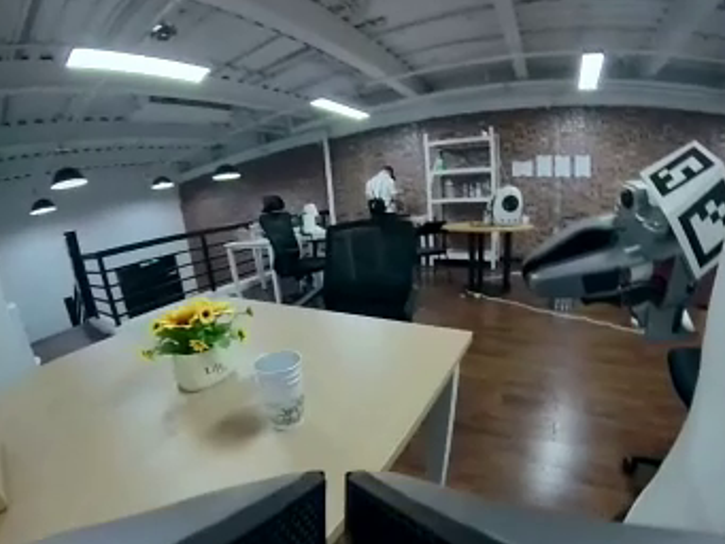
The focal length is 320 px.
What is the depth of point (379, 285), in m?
1.584
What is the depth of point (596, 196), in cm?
324.6
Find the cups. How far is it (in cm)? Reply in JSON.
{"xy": [279, 387], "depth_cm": 44.8}
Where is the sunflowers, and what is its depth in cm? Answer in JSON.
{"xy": [194, 336], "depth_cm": 58.2}
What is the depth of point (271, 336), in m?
0.857
